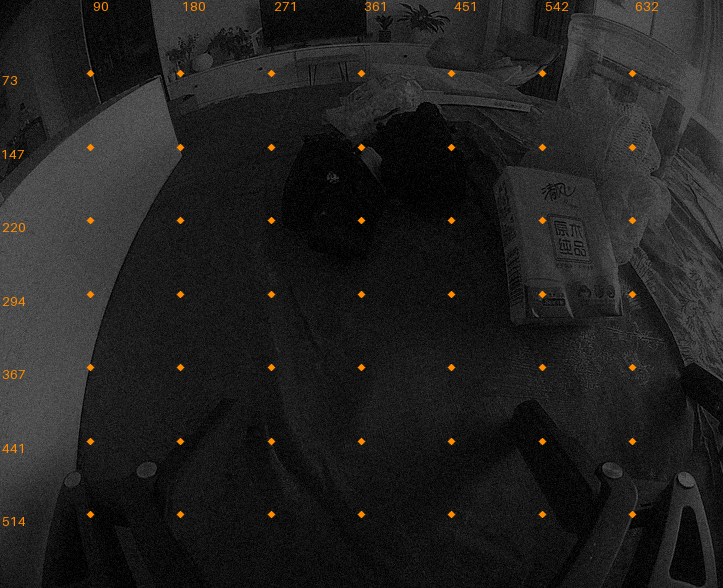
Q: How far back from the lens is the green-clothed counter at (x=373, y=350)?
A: 133 mm
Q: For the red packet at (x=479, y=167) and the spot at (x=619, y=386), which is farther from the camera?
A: the red packet at (x=479, y=167)
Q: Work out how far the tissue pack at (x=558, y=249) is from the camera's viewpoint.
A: 124 mm
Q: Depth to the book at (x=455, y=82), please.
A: 340 mm
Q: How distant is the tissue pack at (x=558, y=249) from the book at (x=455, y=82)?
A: 345 mm
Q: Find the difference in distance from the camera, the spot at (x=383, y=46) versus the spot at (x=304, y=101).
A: 1555 mm
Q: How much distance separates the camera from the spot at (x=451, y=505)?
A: 91 mm
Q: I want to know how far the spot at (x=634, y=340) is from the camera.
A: 124 mm
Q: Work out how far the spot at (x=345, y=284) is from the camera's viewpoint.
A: 156 mm
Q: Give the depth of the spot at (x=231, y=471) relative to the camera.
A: 101 mm
